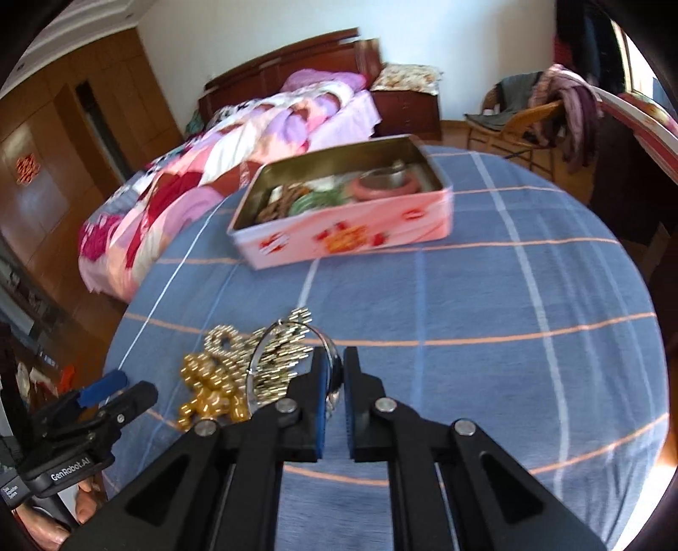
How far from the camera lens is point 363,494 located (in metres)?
0.103

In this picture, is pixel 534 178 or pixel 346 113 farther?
pixel 346 113

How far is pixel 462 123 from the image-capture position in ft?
5.737

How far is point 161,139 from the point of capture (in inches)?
93.62

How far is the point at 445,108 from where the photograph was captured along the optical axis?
5.609ft

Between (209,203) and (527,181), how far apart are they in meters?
0.629

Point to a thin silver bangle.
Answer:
(287,339)

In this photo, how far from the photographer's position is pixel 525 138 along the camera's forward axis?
2.298ft

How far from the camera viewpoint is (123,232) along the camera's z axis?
0.736 m

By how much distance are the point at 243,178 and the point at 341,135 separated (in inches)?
30.93

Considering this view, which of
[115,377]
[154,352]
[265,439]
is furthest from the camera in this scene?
[154,352]

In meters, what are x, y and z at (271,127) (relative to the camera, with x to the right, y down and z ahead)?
(-0.209, -0.566, 0.769)

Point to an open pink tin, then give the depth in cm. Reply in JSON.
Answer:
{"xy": [343, 212], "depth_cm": 19.5}

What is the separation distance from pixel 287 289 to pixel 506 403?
0.183 metres

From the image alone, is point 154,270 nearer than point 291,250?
No

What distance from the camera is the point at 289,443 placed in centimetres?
6.5

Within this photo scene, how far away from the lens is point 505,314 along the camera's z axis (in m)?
0.147

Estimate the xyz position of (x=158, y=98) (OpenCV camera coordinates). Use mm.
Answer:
(-2234, -2476, 2098)

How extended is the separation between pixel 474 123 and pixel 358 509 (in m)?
1.303
